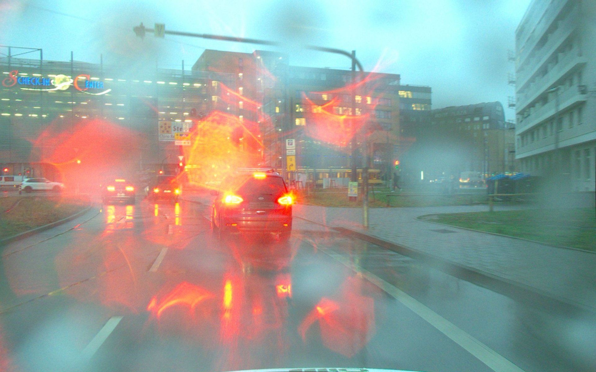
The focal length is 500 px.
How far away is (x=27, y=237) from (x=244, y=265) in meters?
5.66

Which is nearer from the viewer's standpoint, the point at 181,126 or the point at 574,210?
the point at 574,210

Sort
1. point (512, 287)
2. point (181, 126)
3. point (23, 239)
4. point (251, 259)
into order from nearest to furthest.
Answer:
point (512, 287), point (251, 259), point (23, 239), point (181, 126)

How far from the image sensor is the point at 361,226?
15.7m

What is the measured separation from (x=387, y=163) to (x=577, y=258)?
190 ft

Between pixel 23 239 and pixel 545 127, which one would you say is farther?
pixel 545 127

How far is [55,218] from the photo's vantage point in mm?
18121

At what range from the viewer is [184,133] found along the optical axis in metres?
52.3

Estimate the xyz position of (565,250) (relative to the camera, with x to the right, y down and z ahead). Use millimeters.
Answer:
(5155, 1267, 9827)

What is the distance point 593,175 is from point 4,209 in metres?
39.6

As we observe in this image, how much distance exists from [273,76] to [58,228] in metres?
17.9

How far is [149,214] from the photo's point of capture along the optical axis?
2028 inches

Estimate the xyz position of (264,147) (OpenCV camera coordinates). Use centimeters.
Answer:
(-239, -205, 3067)

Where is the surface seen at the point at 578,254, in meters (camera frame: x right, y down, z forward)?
(5.04, 1.26, 9.19)

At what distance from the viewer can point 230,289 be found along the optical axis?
11572mm

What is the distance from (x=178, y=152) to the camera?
2056 inches

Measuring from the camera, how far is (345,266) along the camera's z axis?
9.33m

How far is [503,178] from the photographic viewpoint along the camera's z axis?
28.3 metres

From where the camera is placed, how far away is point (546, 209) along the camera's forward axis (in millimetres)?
19806

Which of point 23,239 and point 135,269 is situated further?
point 23,239

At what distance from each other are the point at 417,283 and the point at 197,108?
47.2 metres

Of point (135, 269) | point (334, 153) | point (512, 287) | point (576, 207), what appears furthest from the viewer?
point (334, 153)

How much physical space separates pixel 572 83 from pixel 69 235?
43.0 m
